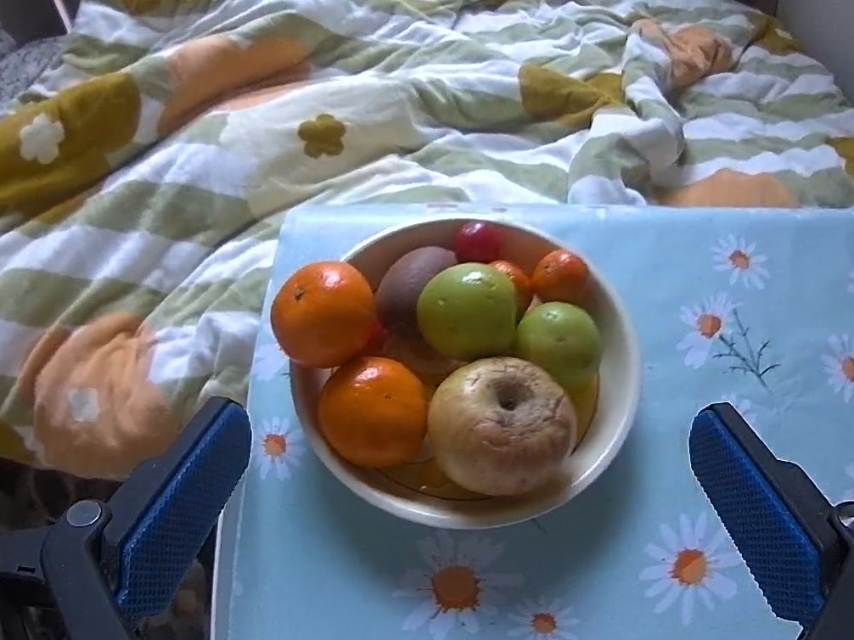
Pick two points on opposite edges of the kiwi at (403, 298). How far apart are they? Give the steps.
True size ≈ 5.9 cm
Edge pixels: (388, 329), (431, 246)
Apparent size = √((431 - 388)² + (329 - 246)²) = 93 px
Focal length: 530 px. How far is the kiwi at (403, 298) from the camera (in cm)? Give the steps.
Distance = focal length · true size / apparent size = 530 · 5.9 / 93 = 33.6 cm
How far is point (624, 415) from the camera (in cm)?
26.8
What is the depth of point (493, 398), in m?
0.242
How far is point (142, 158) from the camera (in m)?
0.647
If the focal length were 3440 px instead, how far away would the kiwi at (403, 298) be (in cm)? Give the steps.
Distance = focal length · true size / apparent size = 3440 · 5.9 / 93 = 218.2 cm
